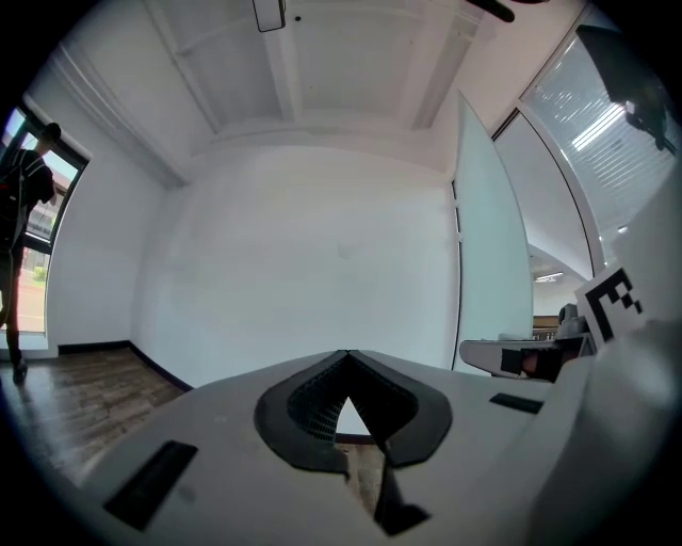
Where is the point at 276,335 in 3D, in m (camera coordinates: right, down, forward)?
(-0.464, 0.447, 1.027)

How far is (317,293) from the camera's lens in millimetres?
1092

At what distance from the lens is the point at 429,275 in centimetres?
115.2

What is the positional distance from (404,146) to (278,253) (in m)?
1.81

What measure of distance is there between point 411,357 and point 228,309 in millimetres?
1399

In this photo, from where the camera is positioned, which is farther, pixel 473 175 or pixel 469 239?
pixel 469 239

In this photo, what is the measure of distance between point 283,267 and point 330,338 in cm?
59.9

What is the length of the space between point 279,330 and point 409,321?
92.2 centimetres

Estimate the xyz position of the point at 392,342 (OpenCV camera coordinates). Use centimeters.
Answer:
(34.8, 50.8, 105.5)

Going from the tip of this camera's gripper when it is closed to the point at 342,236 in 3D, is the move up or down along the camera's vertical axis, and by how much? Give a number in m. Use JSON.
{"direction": "up", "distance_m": 0.312}

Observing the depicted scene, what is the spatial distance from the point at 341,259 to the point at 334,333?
1.690 ft

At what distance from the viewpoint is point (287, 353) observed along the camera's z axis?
3.313ft

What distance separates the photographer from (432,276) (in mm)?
1152

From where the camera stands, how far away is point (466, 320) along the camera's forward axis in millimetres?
969

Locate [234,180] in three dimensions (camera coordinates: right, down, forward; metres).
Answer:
(-1.020, -0.852, 1.230)

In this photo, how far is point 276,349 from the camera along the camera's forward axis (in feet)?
3.32

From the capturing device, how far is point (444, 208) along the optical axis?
4.164 feet

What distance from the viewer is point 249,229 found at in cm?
115.0

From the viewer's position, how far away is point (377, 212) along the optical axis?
1.22 metres

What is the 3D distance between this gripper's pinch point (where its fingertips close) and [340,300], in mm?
992

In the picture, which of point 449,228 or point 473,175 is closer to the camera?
point 473,175

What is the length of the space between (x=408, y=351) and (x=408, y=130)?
8.258ft

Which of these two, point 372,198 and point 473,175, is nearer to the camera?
point 473,175

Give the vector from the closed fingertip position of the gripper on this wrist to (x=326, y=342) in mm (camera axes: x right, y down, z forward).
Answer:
(-122, 435, 927)

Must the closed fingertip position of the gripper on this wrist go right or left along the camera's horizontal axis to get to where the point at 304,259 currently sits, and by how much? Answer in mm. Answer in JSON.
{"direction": "left", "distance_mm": 288}
